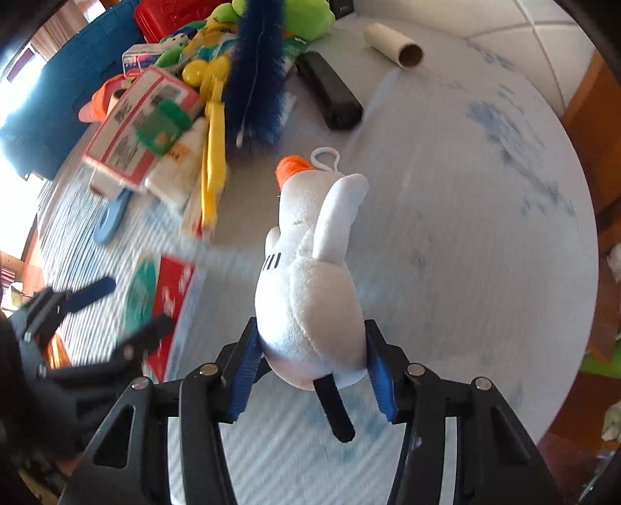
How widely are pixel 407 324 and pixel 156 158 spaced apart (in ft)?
0.854

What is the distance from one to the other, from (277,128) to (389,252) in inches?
5.24

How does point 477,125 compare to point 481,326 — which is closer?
point 481,326

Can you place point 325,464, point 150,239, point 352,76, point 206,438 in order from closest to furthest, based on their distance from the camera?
point 206,438, point 325,464, point 150,239, point 352,76

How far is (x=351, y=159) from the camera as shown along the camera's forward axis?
7.13 inches

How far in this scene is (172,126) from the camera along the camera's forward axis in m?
0.151

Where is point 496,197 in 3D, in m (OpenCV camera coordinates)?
(0.160, -0.056, 0.153)

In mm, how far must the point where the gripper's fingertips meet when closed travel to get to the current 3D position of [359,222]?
81

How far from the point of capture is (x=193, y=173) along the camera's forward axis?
0.172 metres

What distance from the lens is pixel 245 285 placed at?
165 millimetres

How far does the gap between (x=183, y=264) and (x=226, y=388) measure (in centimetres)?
12.0

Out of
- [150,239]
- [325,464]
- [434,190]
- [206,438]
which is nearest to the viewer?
[206,438]

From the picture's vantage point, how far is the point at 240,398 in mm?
72

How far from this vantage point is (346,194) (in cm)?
9.7

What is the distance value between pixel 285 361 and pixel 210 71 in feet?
0.805

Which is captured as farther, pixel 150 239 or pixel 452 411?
pixel 150 239

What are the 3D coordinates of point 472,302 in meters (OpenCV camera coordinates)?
(0.113, 0.028, 0.136)

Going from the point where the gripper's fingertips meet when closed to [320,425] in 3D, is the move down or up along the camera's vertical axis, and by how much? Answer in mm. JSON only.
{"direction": "down", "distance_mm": 70}

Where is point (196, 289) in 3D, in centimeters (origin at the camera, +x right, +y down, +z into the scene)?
(-8.9, 2.1, 17.0)

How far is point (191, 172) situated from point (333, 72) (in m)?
0.174

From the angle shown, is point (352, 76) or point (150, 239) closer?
point (150, 239)

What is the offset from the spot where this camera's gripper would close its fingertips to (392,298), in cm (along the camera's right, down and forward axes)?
(5.2, -1.3, 1.8)

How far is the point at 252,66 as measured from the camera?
0.166 meters

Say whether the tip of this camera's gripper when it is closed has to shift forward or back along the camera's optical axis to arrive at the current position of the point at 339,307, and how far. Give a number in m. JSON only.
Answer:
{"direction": "back", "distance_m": 0.042}

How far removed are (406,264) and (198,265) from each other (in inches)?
6.17

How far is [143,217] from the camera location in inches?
8.03

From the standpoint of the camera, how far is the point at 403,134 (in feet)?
0.599
